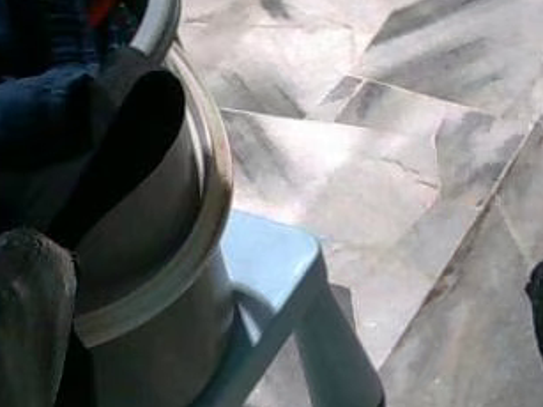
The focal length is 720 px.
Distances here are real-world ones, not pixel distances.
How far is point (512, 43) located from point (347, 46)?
27.4 centimetres

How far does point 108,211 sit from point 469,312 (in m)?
0.628

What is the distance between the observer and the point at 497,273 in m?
0.894

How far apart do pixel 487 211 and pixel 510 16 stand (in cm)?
45.4

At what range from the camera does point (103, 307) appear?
0.384 m

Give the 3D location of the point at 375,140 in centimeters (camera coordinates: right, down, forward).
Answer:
(15.7, -9.4, 110.7)

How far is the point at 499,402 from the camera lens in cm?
77.4

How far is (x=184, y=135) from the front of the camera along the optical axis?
1.380 ft

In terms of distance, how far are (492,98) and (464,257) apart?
12.51 inches

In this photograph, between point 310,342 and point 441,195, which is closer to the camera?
point 310,342

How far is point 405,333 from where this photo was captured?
2.814 ft

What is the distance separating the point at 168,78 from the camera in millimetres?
324

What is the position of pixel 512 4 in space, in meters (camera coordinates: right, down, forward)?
(0.414, -0.342, 1.281)

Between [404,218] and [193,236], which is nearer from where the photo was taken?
[193,236]

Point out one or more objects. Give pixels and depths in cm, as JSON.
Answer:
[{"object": "pail", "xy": [158, 218], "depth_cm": 39.4}]

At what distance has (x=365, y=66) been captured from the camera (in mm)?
1245

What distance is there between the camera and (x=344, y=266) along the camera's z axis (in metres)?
0.946

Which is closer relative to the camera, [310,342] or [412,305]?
[310,342]
